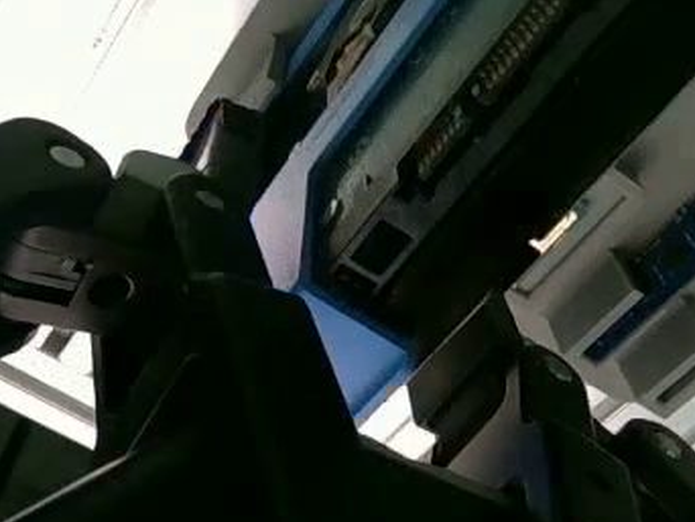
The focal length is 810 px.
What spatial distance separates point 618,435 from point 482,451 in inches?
0.86

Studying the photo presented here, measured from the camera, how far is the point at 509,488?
99mm

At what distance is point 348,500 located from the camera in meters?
0.07

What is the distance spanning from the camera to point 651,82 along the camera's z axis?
0.340ft

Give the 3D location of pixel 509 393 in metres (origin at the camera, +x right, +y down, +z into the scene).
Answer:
(0.022, 0.018, 0.115)

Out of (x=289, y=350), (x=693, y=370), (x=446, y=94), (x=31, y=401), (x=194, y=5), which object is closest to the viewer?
(x=289, y=350)

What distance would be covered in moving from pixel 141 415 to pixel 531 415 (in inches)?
1.99

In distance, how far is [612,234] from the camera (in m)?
0.29

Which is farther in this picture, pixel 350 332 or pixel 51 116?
pixel 51 116

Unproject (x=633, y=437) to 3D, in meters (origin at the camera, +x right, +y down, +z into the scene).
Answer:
(0.040, 0.025, 0.118)

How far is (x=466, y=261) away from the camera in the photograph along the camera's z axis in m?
0.12

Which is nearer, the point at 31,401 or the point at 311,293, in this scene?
the point at 311,293

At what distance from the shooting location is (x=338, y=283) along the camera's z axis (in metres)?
0.12

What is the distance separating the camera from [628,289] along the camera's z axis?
10.83 inches

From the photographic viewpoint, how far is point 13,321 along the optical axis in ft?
0.32

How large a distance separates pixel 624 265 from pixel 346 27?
14.3cm

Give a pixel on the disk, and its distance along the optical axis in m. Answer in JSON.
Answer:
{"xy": [513, 13], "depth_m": 0.106}
